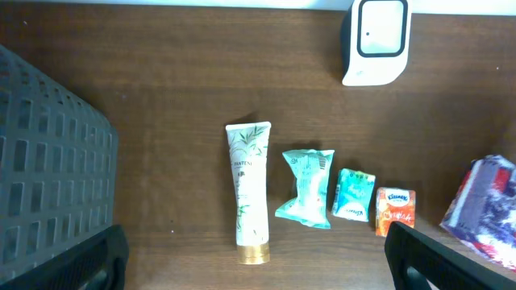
Answer up or down. In the frame, which way is the gold cap at (253, 254) from the teal pouch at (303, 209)?
Answer: Down.
if the gripper shifts left, is it moving away from the teal pouch?
Answer: Yep.
Would a 0.3 metres forward shift leave the gripper's fingertips short of the gold cap at (253, 254)?
Answer: Nope.
would the gripper's fingertips end up beyond the teal pouch after going 0.38 metres forward?
Answer: Yep.
